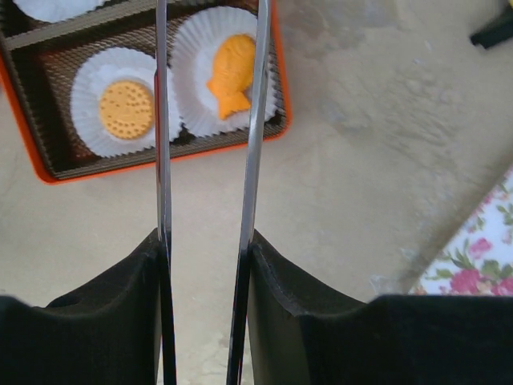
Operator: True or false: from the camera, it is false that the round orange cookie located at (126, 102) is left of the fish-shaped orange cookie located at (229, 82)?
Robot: False.
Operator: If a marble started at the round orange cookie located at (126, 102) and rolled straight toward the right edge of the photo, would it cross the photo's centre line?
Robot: Yes.
